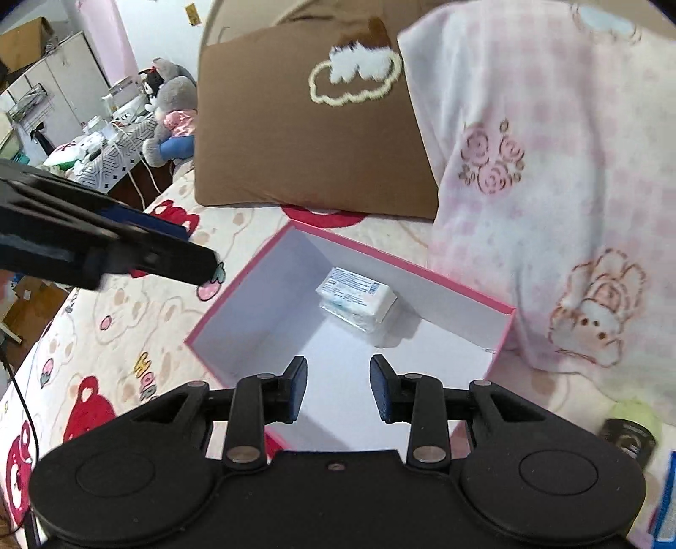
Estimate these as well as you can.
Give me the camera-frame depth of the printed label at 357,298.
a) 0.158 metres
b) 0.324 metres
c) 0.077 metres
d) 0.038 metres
b

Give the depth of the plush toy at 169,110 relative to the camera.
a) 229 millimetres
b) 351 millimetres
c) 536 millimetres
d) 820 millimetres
d

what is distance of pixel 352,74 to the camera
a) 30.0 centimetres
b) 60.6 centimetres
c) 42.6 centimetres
a

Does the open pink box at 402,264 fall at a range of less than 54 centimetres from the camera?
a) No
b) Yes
b

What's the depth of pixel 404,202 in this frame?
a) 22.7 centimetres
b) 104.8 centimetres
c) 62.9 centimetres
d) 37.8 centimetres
d

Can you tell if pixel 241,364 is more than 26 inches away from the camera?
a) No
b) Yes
a

